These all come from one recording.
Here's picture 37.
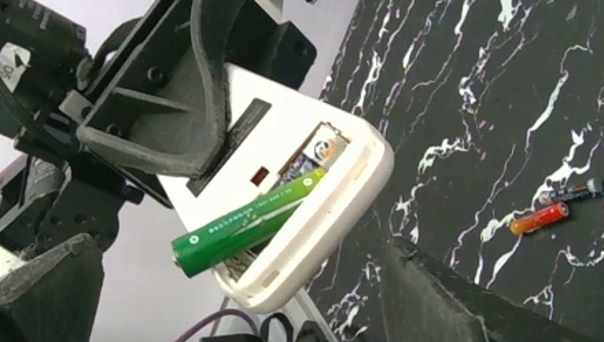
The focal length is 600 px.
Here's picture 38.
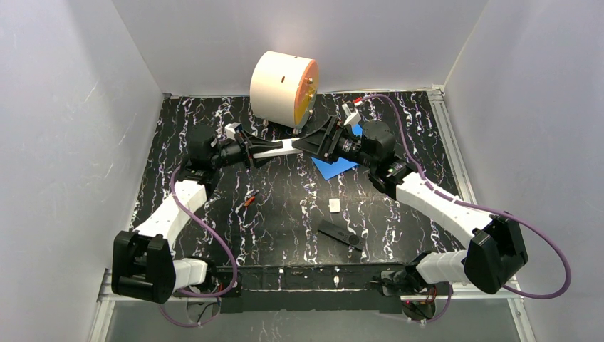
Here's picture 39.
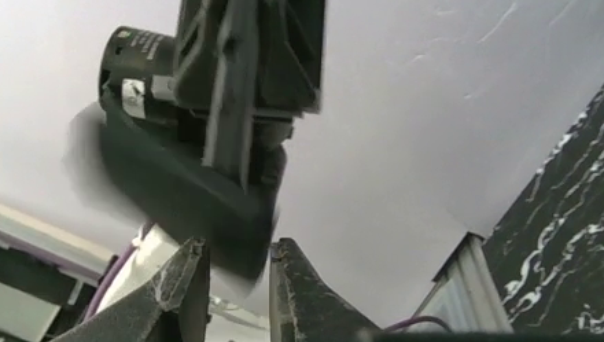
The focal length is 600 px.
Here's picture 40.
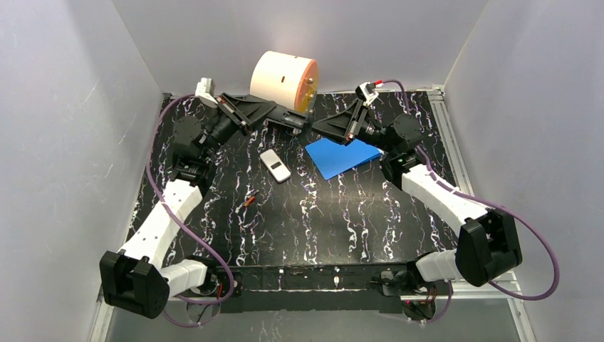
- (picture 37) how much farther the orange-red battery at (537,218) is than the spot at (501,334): 34.1 cm
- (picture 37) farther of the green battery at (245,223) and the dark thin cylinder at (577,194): the dark thin cylinder
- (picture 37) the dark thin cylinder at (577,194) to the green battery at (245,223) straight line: 32.6 cm
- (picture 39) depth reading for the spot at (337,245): 87.5 cm
